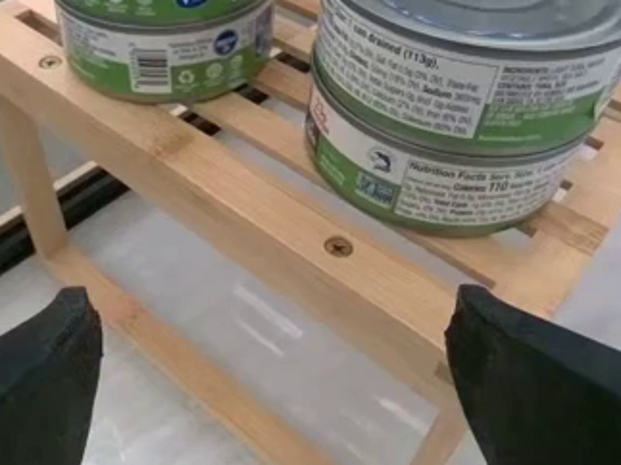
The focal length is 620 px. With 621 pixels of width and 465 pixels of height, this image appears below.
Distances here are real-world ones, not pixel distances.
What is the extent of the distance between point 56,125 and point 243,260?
0.331 ft

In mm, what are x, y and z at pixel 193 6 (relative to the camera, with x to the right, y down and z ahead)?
(-38, -73, 195)

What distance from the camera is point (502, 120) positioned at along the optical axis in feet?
0.520

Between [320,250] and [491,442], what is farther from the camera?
[320,250]

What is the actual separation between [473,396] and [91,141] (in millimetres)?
176

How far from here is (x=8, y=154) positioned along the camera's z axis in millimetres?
297

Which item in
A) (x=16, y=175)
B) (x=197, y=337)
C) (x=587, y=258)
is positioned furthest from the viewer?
(x=197, y=337)

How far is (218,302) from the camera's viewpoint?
0.374 metres

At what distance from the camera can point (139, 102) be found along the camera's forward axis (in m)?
0.219

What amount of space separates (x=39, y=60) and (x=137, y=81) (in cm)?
5.4

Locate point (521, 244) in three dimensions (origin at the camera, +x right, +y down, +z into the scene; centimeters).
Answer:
(6.4, 0.4, 20.3)

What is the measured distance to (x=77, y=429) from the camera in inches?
3.49

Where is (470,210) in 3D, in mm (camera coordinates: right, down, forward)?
(44, -6, 183)

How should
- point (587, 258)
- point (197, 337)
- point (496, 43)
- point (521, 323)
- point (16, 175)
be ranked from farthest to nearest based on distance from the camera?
point (197, 337)
point (16, 175)
point (587, 258)
point (496, 43)
point (521, 323)

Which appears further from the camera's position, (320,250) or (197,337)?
(197,337)

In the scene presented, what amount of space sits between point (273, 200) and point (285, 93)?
5.6 centimetres

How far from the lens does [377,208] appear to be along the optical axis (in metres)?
0.189

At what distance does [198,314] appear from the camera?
36.7cm

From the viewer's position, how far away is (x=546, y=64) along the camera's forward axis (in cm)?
14.9

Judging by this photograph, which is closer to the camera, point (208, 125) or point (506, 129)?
point (506, 129)

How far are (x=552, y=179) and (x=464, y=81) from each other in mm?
52

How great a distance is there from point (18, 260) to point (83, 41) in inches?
8.23

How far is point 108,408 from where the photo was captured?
12.71 inches
